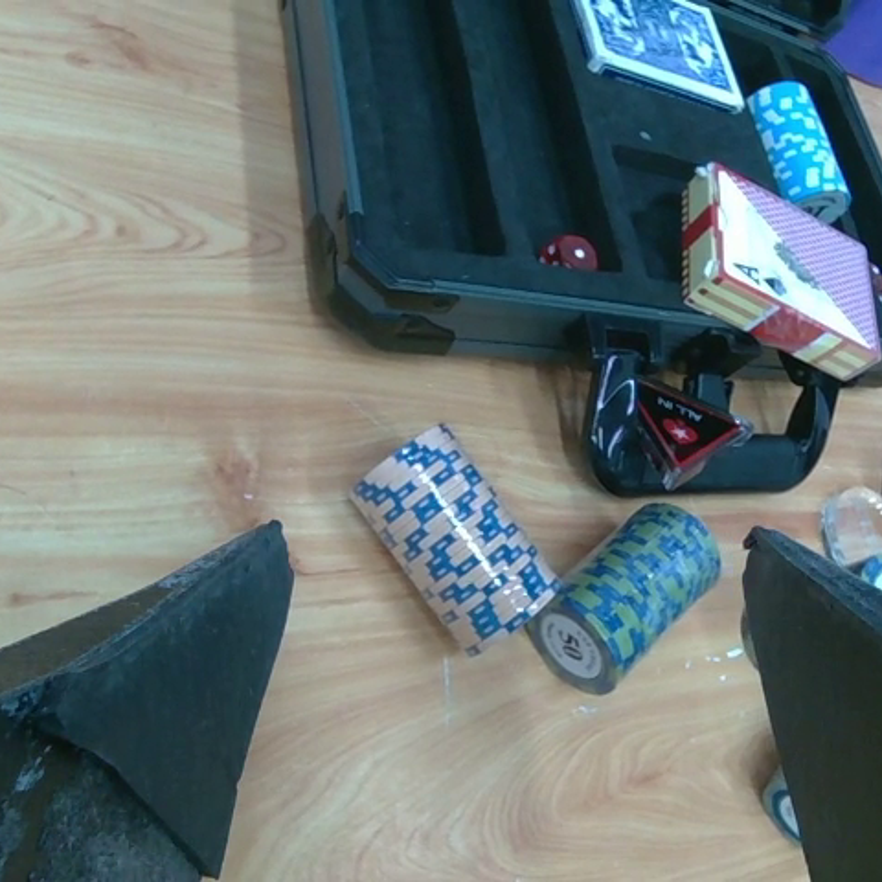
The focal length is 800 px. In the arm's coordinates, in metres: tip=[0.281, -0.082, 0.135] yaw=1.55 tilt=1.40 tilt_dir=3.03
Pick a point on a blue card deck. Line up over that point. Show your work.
Blue card deck: at (653, 37)
Going straight down, the gripper lands at: (333, 671)
Gap right in the image ≈ 0.101 m
Gap up in the image ≈ 0.294 m
Image right, in the arm's axes = (cos(yaw), sin(yaw)) = (cos(1.55), sin(1.55)) = (0.021, 1.000)
Image up, in the arm's axes = (-sin(yaw), cos(yaw)) = (-1.000, 0.021)
Move = gap right × image right + gap up × image up = 0.101 × (0.021, 1.000) + 0.294 × (-1.000, 0.021) = (-0.292, 0.107) m
Goal = tip + move = (0.281, -0.082) + (-0.292, 0.107) = (-0.011, 0.025) m
Distance to move = √((-0.292)² + 0.107²) = 0.311 m
Lined up already (within 0.02 m)? 0.311 ≥ 0.02, so no
